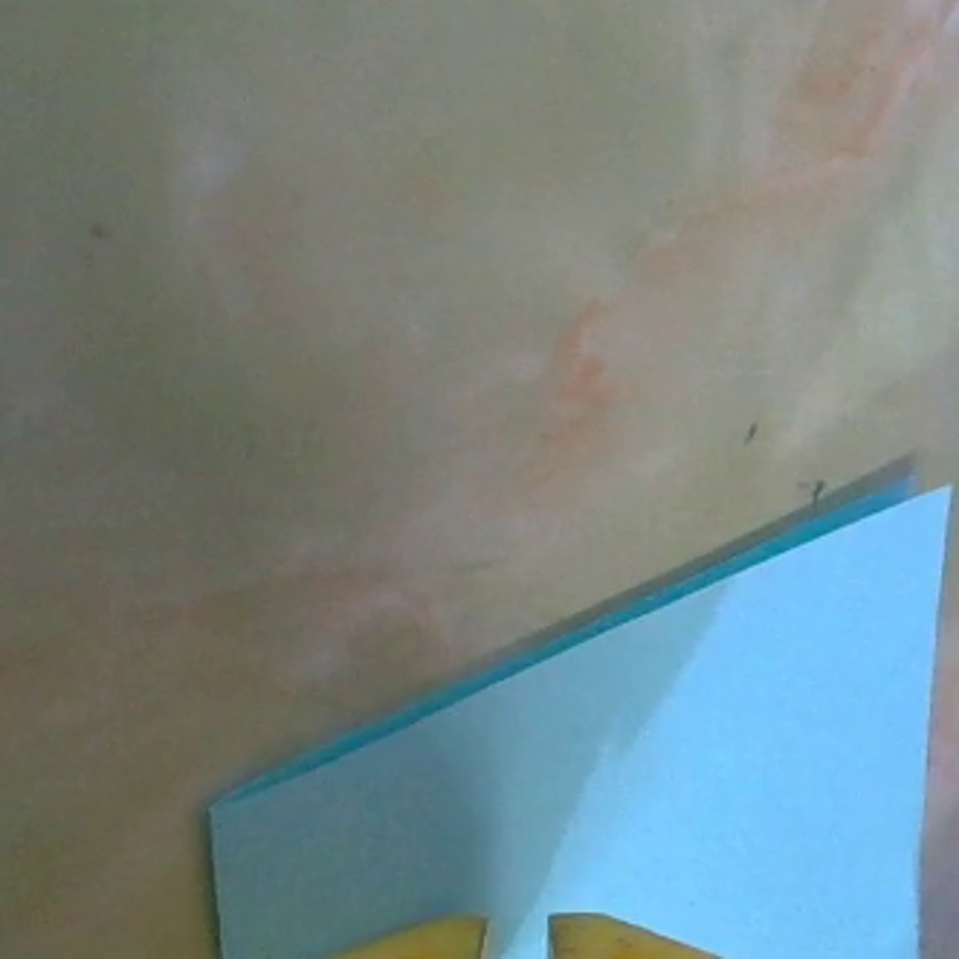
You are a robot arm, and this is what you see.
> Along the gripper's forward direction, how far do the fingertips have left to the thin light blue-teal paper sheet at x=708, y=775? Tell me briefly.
0.9 inches forward.
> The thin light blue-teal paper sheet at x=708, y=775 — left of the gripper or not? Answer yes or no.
no
